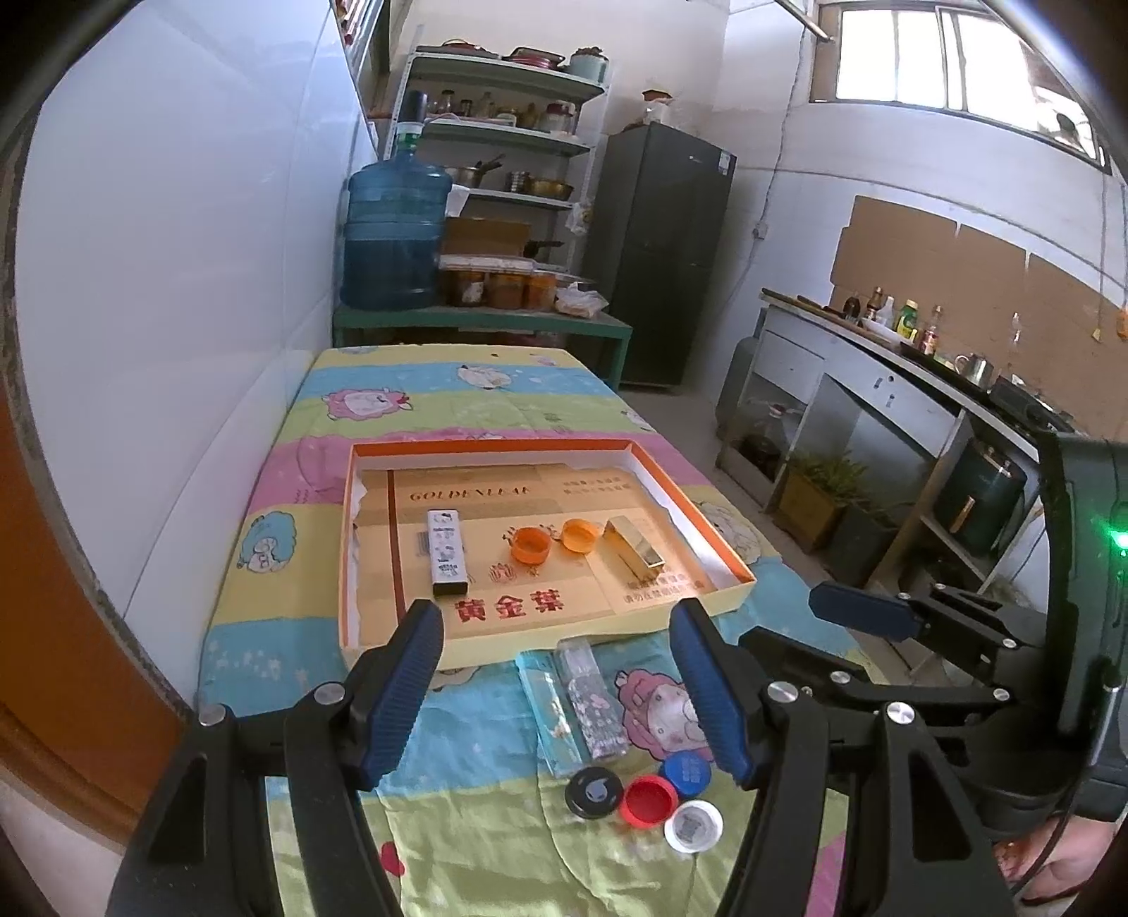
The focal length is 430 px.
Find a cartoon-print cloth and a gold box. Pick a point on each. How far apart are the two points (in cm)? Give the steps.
Cartoon-print cloth: pixel (438, 403), depth ~ 54.6 cm
Gold box: pixel (635, 551), depth ~ 34.2 cm
Offset across the image ~ 27.5 cm
Depth offset = 54.6 - 34.2 = 20.4 cm
Distance = sqrt(offset across the image**2 + depth offset**2) = sqrt(27.5**2 + 20.4**2) = 34.2 cm
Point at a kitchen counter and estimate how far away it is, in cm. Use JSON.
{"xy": [882, 367], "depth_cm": 95.5}
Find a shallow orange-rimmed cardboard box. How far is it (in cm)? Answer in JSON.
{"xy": [713, 537], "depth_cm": 36.2}
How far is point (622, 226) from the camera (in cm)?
180.2
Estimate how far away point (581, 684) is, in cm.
23.3
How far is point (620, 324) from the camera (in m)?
1.18
